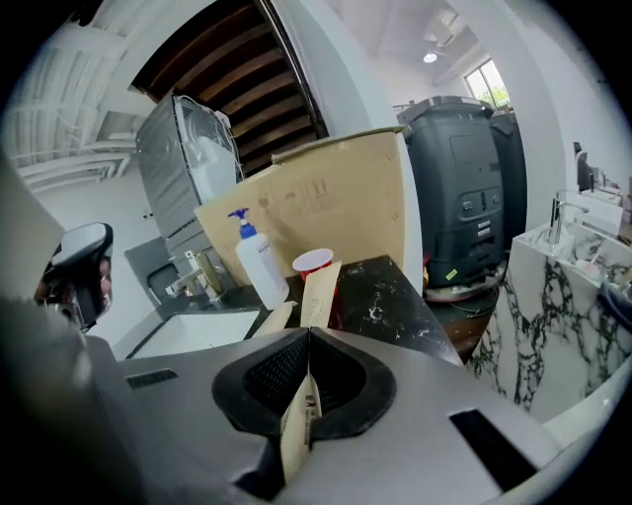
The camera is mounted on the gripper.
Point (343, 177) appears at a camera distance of 10.0 inches.
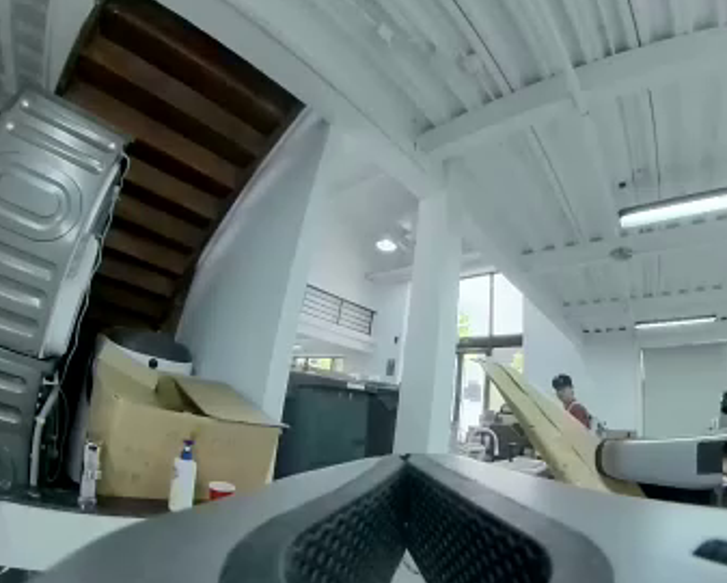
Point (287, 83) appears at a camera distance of 59.6 inches.
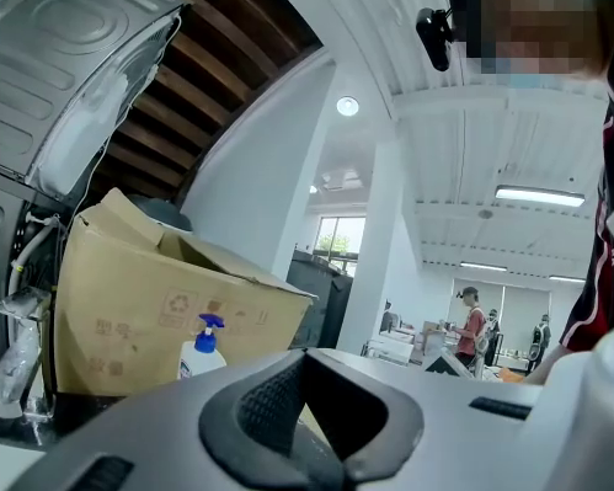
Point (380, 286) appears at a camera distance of 49.9 inches.
